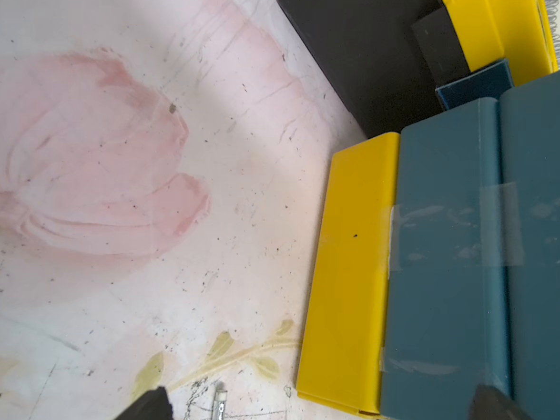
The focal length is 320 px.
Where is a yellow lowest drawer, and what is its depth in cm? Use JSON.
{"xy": [338, 381], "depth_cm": 22.4}
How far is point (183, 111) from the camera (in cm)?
21.4
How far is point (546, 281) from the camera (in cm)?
16.7
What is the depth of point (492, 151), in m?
0.21
